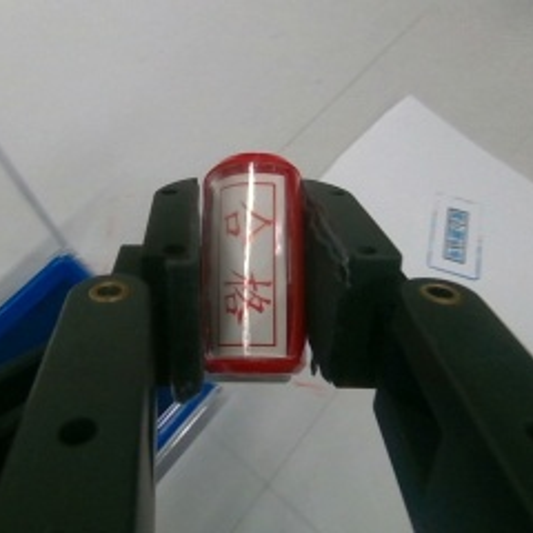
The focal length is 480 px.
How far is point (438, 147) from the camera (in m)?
0.25
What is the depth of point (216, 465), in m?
0.18
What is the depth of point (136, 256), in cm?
9.5
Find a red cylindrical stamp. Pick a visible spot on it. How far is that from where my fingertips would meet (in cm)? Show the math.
Where the fingertips would meet: at (236, 245), depth ≈ 10.8 cm
Red cylindrical stamp: at (252, 225), depth ≈ 10.3 cm
Ahead = object depth − fingertip depth = 10.3 − 10.8 = -0.5 cm
Right of the fingertips ≈ 0.3 cm
Down from the fingertips ≈ -0.4 cm
Total distance = √(ahead² + right² + down²) = √((-0.5)² + 0.3² + (-0.4)²) = 0.7 cm
